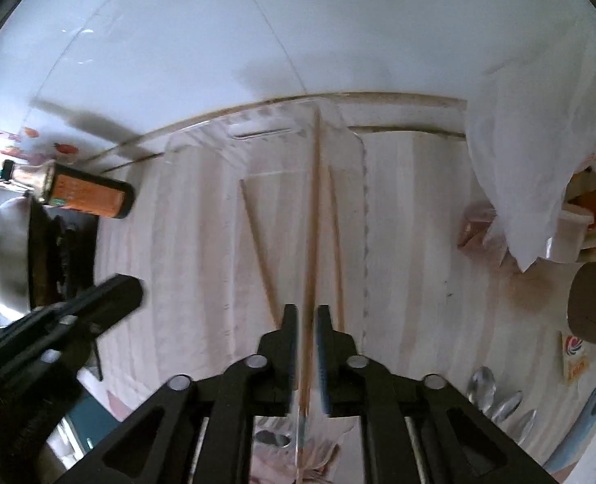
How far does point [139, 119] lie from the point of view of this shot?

~10.0 in

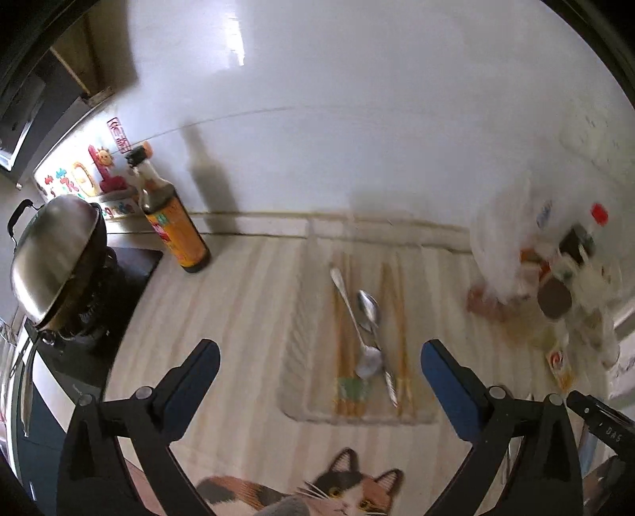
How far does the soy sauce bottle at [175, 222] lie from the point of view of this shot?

~12.6 in

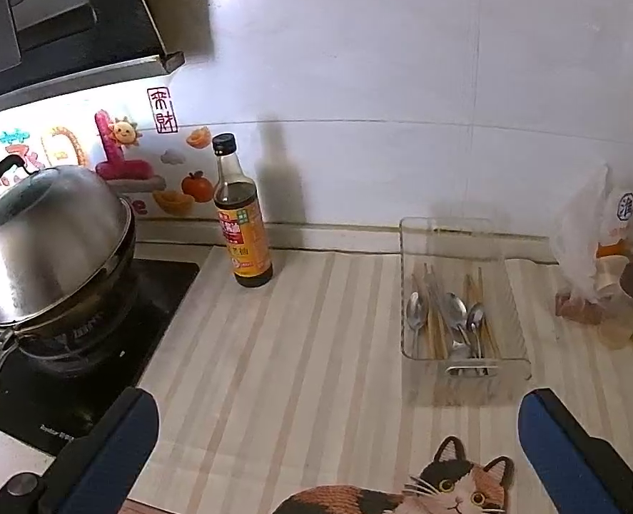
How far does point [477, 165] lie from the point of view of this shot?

~23.8 in

